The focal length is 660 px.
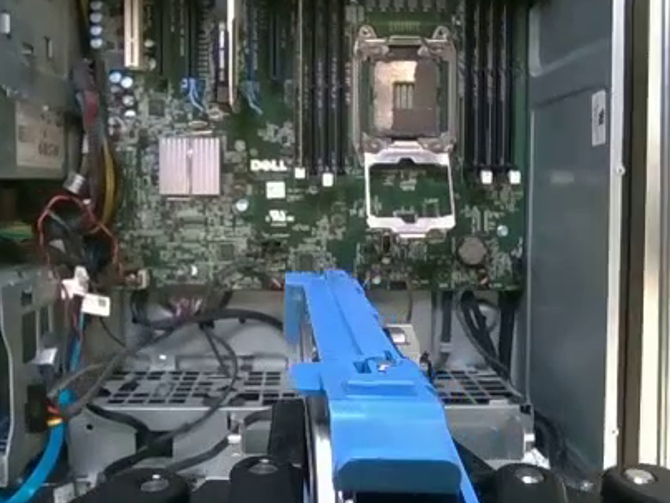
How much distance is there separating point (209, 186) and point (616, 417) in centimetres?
30.0

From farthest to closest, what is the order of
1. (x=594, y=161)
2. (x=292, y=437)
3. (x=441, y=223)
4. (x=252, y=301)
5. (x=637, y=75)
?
(x=252, y=301) → (x=441, y=223) → (x=594, y=161) → (x=637, y=75) → (x=292, y=437)

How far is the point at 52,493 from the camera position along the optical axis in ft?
1.205

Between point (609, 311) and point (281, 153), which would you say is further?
point (281, 153)

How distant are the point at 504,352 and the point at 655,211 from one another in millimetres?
167

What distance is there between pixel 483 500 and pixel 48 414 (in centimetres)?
24.9

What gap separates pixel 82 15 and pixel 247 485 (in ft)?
1.469

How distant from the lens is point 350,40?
48.0 centimetres

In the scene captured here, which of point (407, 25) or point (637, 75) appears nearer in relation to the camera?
point (637, 75)

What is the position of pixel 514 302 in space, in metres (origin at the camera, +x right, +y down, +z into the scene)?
(0.140, 0.040, 0.522)

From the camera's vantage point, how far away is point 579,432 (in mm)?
402

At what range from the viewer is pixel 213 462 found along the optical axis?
40.7cm

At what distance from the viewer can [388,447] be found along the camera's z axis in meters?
0.101

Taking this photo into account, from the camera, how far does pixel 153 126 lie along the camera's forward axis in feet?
1.563

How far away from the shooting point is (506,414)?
1.401ft

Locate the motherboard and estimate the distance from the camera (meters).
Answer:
[315, 100], 0.481 meters

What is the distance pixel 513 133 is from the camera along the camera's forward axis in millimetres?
494

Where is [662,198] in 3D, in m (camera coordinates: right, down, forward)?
(0.262, -0.043, 0.537)
